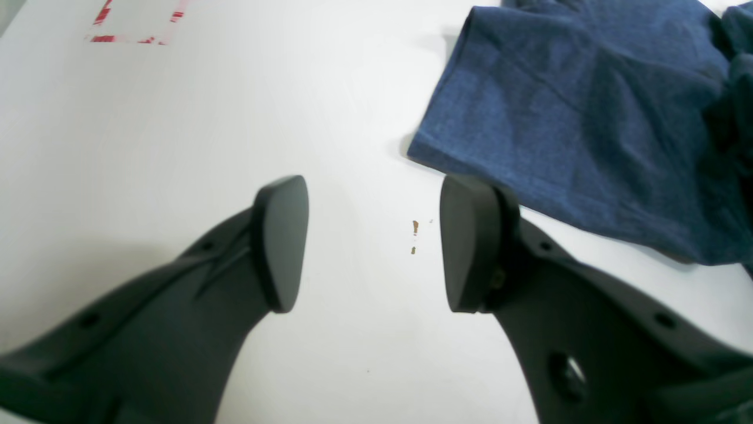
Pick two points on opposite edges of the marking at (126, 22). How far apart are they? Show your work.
Real size ≈ 8.5 cm
Endpoints: (92, 22), (179, 22)
Size in pixels = 179 − 92 = 87 px
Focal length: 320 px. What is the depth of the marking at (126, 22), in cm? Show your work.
Depth = focal length × real size / size in pixels = 320 × 8.5 / 87 = 31.3 cm
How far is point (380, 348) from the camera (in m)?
0.183
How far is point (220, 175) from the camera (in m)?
0.233
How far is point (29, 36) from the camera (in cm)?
29.2
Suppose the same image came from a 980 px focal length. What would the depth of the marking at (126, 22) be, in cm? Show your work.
Depth = focal length × real size / size in pixels = 980 × 8.5 / 87 = 95.7 cm
